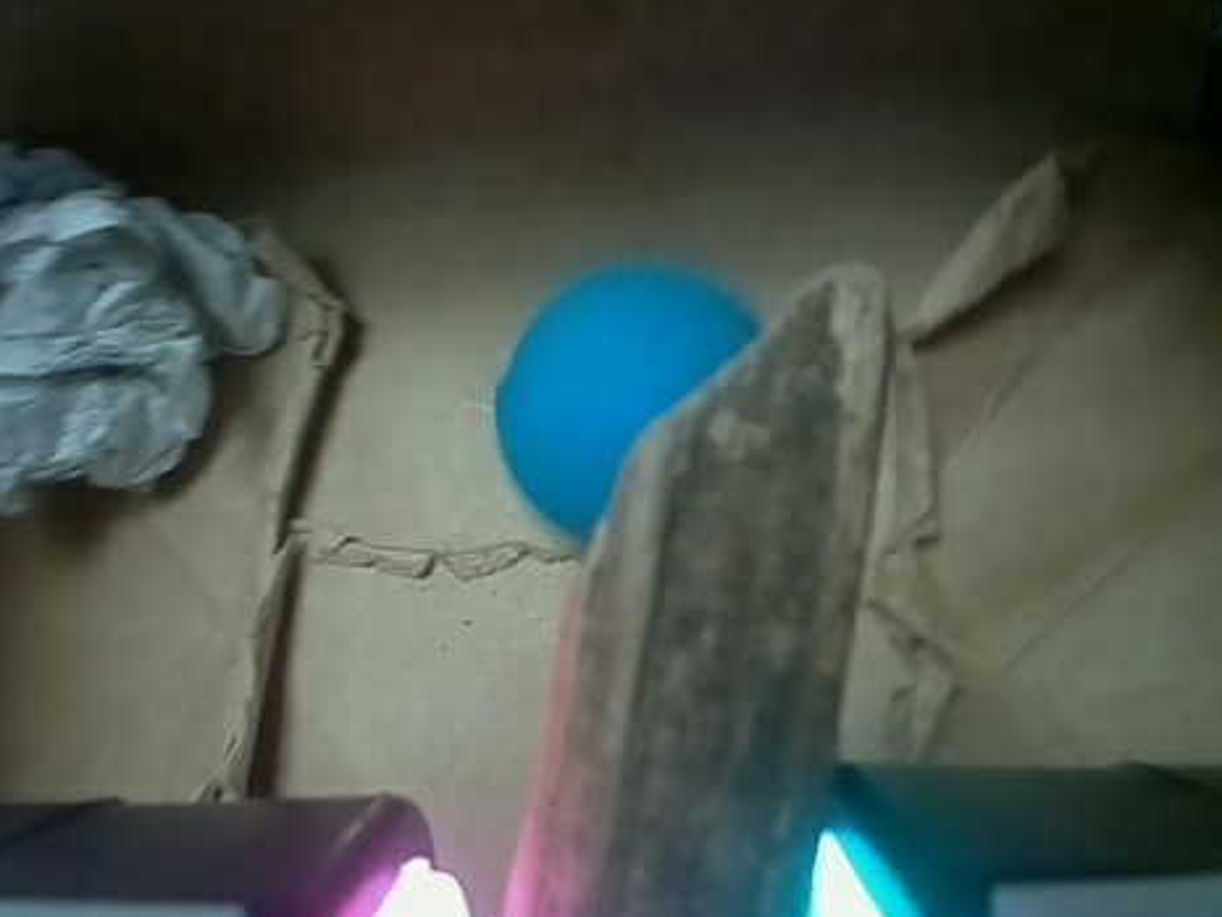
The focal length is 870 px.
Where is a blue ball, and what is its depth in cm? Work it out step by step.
Location: (632, 337)
Edges: (516, 483), (689, 275)
Apparent size = sqrt((689 - 516)^2 + (483 - 275)^2) = 271 px
Physical size ≈ 4.4 cm
Distance = focal length * physical size / apparent size = 870 * 4.4 / 271 = 14.1 cm
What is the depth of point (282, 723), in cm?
15.2
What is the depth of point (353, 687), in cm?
15.0
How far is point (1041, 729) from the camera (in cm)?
12.3
